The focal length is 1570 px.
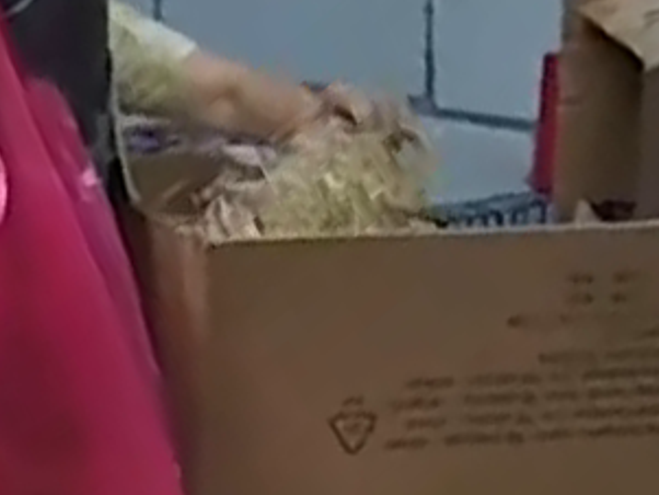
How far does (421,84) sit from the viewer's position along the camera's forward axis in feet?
7.743

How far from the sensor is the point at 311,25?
2.469 meters

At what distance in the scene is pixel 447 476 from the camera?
0.824 meters

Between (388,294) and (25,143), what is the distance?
0.677ft

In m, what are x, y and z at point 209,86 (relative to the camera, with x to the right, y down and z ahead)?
(-0.129, -0.173, 1.683)

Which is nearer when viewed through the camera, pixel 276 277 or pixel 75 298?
pixel 75 298

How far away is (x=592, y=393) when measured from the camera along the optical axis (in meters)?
0.831

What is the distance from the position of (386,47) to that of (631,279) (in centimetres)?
159.2

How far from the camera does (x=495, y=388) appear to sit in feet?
2.700

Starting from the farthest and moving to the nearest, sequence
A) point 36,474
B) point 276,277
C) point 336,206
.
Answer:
point 336,206 → point 276,277 → point 36,474

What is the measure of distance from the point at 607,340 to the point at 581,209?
91.0 centimetres

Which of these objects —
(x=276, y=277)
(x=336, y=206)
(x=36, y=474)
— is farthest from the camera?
(x=336, y=206)

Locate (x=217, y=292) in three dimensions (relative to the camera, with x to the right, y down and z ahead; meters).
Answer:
(-0.056, 0.022, 0.779)

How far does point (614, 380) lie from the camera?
2.741 ft

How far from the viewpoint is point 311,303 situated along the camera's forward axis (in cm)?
79.3

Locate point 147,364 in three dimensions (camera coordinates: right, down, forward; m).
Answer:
(-0.084, 0.054, 0.723)

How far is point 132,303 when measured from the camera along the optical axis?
724 millimetres

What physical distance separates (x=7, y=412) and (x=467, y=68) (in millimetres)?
1657

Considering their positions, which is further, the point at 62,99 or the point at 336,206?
the point at 336,206

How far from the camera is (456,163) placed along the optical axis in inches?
82.97

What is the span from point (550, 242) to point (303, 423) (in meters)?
0.159

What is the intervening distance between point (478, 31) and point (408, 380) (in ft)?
4.845
